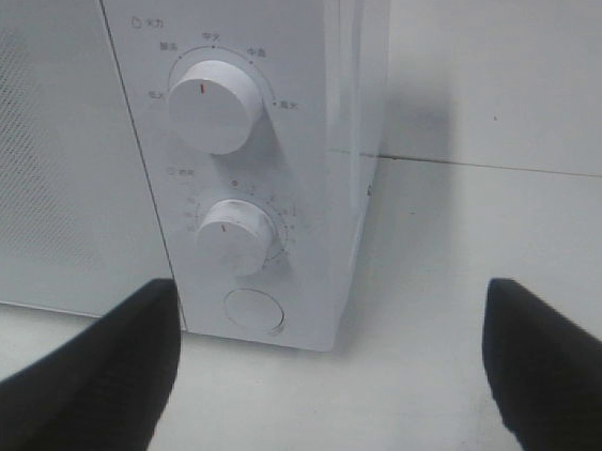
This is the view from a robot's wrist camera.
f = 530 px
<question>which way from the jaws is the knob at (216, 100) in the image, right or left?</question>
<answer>Left</answer>
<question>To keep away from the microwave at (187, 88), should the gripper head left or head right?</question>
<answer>Right</answer>
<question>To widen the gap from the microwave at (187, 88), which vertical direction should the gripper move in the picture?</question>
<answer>Down</answer>
